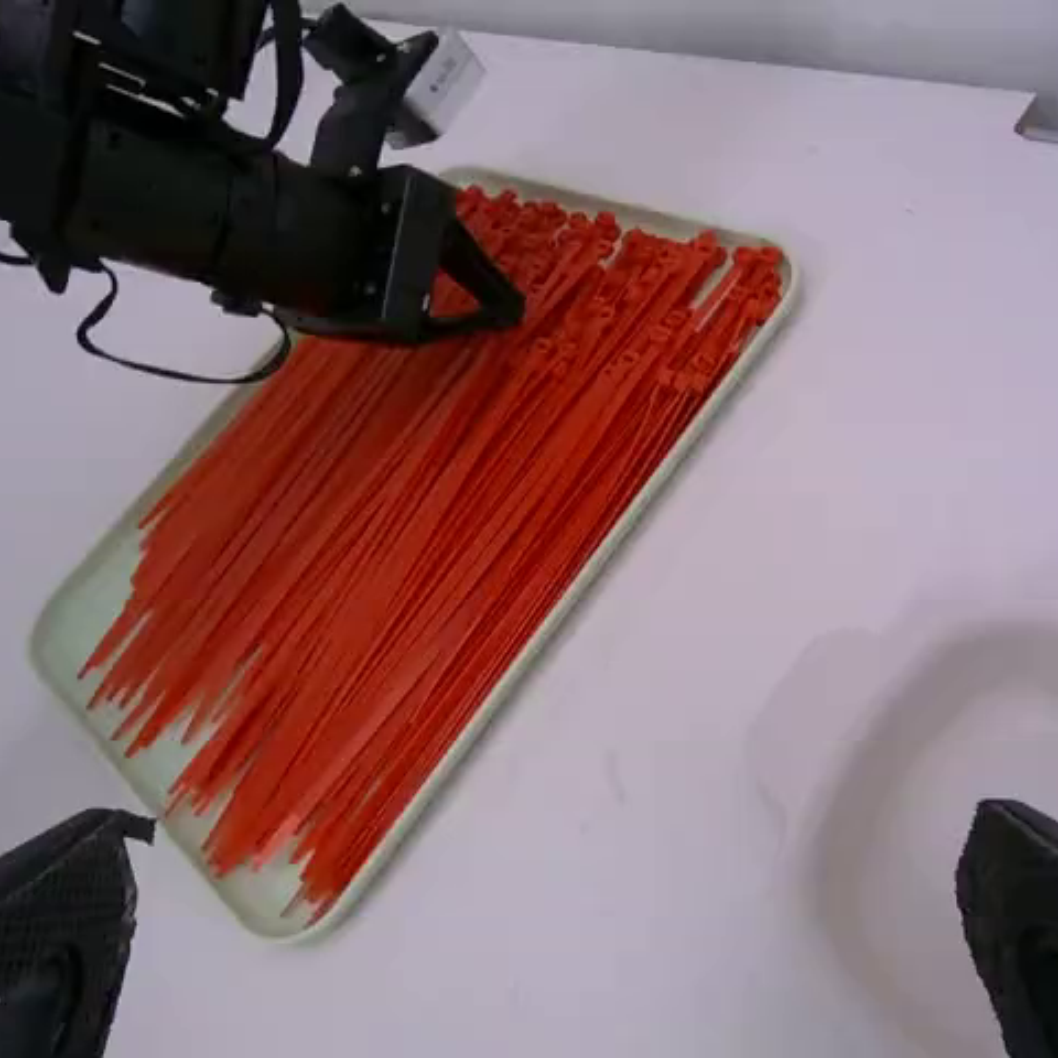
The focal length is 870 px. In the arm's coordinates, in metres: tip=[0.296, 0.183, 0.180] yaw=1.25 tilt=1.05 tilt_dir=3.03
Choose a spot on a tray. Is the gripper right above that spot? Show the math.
Tray: pixel (62, 640)
Going straight down, the gripper lands at: (797, 1000)
Gap right in the picture ≈ -0.353 m
Gap up in the picture ≈ 0.178 m
Picture right, in the arm's axes = (cos(yaw), sin(yaw)) = (cos(1.25), sin(1.25)) = (0.315, 0.949)
Picture up, in the arm's axes = (-sin(yaw), cos(yaw)) = (-0.949, 0.315)
Move = gap right · picture right + gap up · picture up = -0.353 · (0.315, 0.949) + 0.178 · (-0.949, 0.315) = (-0.280, -0.279) m
Target = tip + move = (0.296, 0.183) + (-0.280, -0.279) = (0.016, -0.096) m
Length of the move = √((-0.280)² + (-0.279)²) = 0.395 m
Lined up (within 0.02 m)? 0.395 ≥ 0.02, so no
